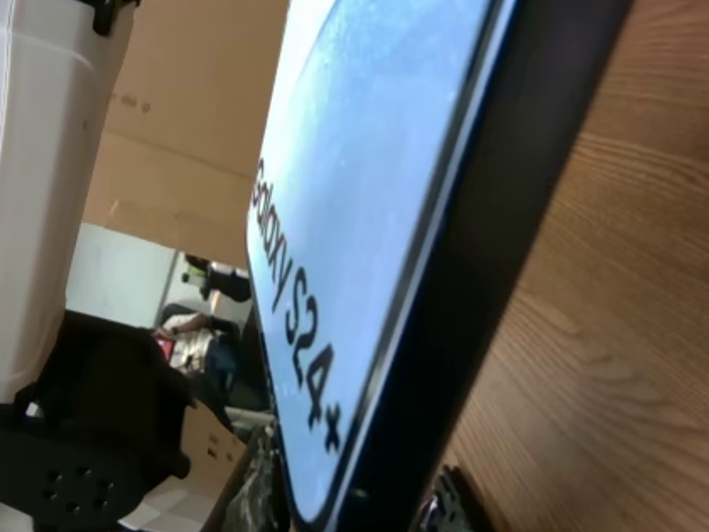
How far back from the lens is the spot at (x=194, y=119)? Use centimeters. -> 86.1 cm
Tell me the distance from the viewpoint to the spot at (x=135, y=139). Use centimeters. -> 85.2 cm
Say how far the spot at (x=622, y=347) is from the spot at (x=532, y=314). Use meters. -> 0.116 m
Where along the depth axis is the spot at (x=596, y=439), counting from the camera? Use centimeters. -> 44.6 cm
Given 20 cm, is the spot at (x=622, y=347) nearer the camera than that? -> No
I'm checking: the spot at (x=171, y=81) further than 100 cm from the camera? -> No
